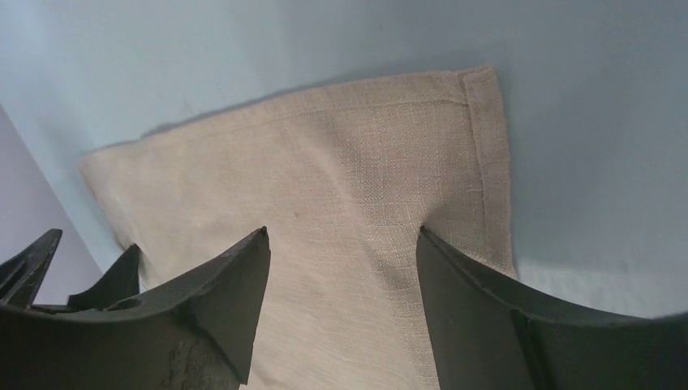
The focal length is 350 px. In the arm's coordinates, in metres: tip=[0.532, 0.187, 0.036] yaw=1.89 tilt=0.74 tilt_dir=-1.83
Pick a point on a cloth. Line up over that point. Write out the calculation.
Cloth: pixel (347, 162)
Spot straight below the gripper: (369, 214)
Gap right in the image ≈ -0.013 m
Gap up in the image ≈ 0.023 m
Image right, in the arm's axes = (cos(yaw), sin(yaw)) = (cos(1.89), sin(1.89)) = (-0.314, 0.949)
Image up, in the arm's axes = (-sin(yaw), cos(yaw)) = (-0.949, -0.314)
Move = gap right * image right + gap up * image up = -0.013 * (-0.314, 0.949) + 0.023 * (-0.949, -0.314) = (-0.018, -0.020) m
Goal = tip + move = (0.532, 0.187) + (-0.018, -0.020) = (0.514, 0.167) m
Length of the move = sqrt((-0.018)^2 + (-0.020)^2) = 0.027 m
Lined up before the move (within 0.02 m)? 0.027 >= 0.02, so no
